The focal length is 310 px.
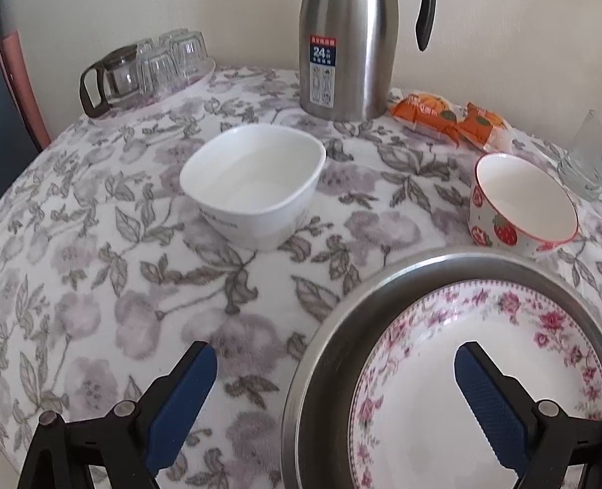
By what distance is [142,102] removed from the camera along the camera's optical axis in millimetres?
452

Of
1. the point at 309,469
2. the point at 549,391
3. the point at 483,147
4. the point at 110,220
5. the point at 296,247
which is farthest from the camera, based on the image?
the point at 483,147

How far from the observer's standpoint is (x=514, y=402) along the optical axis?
6.2cm

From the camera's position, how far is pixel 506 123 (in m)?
0.33

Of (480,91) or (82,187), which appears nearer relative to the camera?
(82,187)

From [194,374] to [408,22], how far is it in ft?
1.78

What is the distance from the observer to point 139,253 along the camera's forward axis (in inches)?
10.43

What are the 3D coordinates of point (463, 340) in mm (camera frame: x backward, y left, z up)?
(-170, -104, -62)

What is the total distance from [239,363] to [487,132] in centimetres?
37.4

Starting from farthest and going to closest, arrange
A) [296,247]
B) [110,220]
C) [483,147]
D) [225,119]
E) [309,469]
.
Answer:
[225,119] > [483,147] > [110,220] > [296,247] > [309,469]

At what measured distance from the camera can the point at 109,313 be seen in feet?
0.75

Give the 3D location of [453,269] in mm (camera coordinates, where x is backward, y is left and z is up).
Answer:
(-176, -96, -15)

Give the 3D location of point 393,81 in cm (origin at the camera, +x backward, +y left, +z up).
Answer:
(-47.5, -15.7, 29.4)

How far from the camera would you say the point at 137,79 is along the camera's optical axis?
1.458ft

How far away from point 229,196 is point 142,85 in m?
0.33

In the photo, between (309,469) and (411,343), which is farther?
(411,343)

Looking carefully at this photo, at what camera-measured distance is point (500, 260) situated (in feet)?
0.57

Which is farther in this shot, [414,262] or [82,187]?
[82,187]

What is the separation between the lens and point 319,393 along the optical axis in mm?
137

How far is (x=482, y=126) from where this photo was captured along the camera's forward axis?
317mm

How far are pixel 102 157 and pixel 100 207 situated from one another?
0.415 feet

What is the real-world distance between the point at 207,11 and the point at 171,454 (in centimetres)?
69.4

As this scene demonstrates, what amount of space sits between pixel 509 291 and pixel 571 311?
6.1 centimetres
